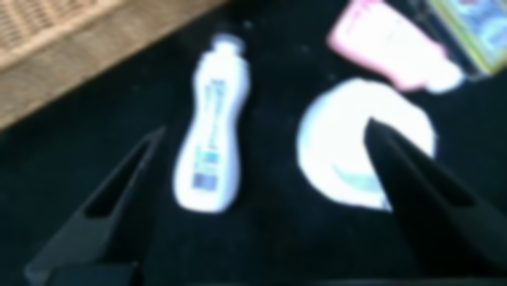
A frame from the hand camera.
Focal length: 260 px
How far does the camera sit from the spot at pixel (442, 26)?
9.5 inches
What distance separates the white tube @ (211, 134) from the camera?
7.7 inches
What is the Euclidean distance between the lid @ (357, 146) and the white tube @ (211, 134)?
4.4 inches
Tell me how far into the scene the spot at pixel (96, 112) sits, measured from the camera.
8.8 inches
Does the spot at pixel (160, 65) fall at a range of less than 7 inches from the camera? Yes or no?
no
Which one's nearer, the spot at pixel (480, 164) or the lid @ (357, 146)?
the lid @ (357, 146)
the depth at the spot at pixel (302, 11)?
9.6 inches
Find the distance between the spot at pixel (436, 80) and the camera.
8.9 inches
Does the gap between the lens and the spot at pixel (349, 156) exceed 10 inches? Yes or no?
no
